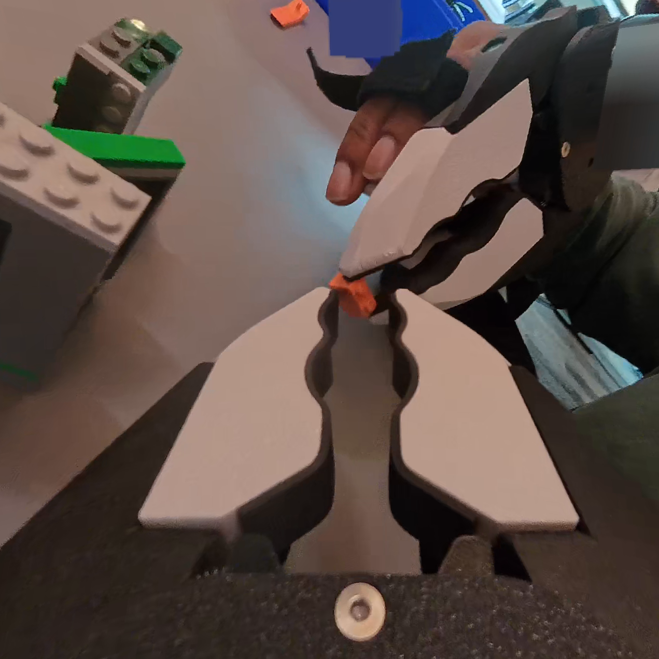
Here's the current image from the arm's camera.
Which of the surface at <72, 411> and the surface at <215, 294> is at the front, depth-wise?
The nearer one is the surface at <72, 411>.

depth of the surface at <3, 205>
Roughly 3.1 in from the viewpoint.

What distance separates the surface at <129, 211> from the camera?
3.5 in from the camera.

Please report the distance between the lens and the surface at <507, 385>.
The surface at <507, 385> sits about 3.4 in away.

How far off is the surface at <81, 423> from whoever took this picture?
Somewhere near 5.7 in.

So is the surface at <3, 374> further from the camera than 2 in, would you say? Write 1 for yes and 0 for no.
1

